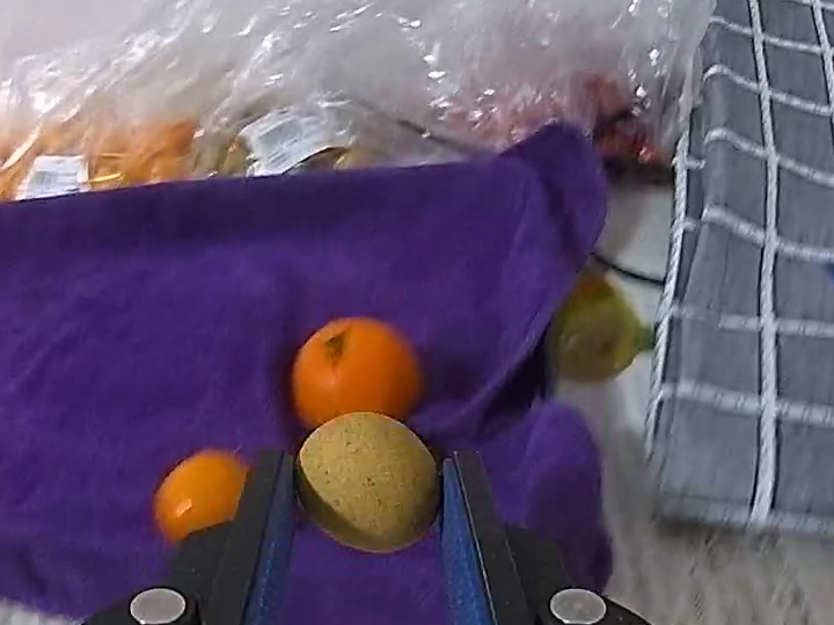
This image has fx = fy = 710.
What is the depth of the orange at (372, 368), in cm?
23.5
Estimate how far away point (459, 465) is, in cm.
11.2
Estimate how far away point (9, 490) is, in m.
0.249
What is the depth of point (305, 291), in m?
0.317
